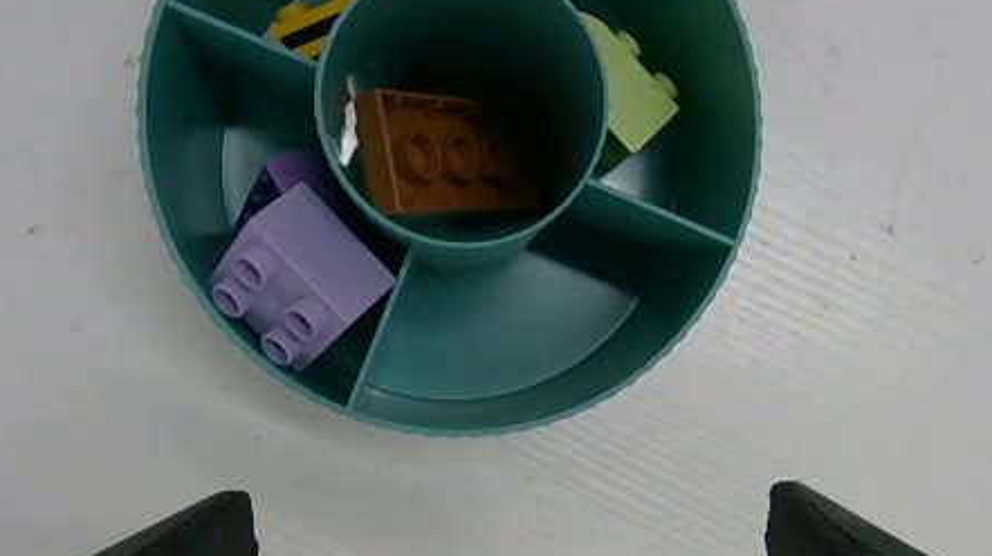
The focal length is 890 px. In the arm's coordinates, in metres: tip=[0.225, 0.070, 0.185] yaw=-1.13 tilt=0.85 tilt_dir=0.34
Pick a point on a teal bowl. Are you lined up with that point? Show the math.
Teal bowl: pixel (515, 323)
Going straight down, the gripper lands at: (471, 434)
Error right in the picture ~ 0.013 m
Error up in the picture ~ 0.038 m
Picture right, in the arm's axes = (cos(yaw), sin(yaw)) = (cos(-1.13), sin(-1.13)) = (0.427, -0.904)
Picture up, in the arm's axes = (-sin(yaw), cos(yaw)) = (0.904, 0.427)
Move = error right * picture right + error up * picture up = 0.013 * (0.427, -0.904) + 0.038 * (0.904, 0.427) = (0.040, 0.004) m
Target = tip + move = (0.225, 0.070) + (0.040, 0.004) = (0.265, 0.074) m
Length of the move = sqrt(0.040**2 + 0.004**2) = 0.040 m
Lined up (within 0.02 m)? 0.040 >= 0.02, so no
